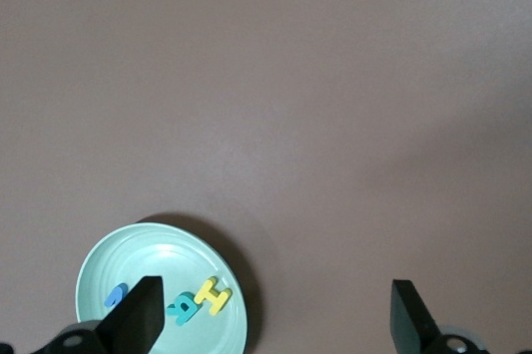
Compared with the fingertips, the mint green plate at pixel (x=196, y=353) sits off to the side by 0.107 m left.
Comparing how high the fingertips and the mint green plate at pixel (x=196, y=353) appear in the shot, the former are higher.
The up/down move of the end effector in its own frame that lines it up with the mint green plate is 0.181 m down.
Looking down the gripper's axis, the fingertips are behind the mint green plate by 0.243 m.
